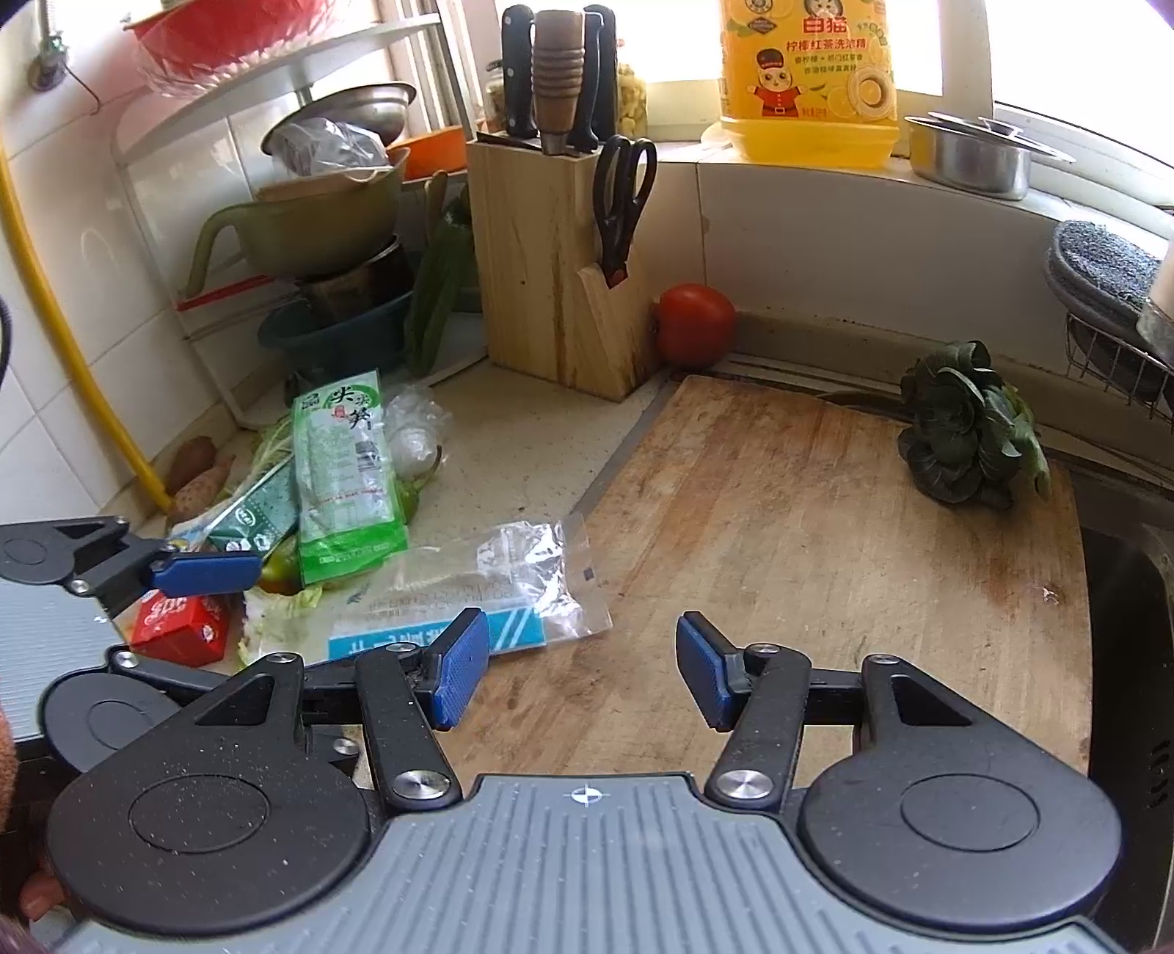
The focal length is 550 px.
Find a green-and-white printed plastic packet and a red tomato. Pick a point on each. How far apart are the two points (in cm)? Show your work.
Green-and-white printed plastic packet: pixel (352, 521), depth ≈ 31.6 cm
Red tomato: pixel (695, 316), depth ≈ 40.2 cm
Offset across the image ≈ 27.4 cm
Depth offset = 40.2 - 31.6 = 8.6 cm
Straight-line distance = √(offset across the image² + depth offset²) = √(27.4² + 8.6²) = 28.7 cm
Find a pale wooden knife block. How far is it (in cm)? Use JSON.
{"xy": [556, 323], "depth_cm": 41.6}
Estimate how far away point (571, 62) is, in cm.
25.2
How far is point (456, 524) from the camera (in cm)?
36.0
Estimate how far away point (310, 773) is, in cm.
5.4
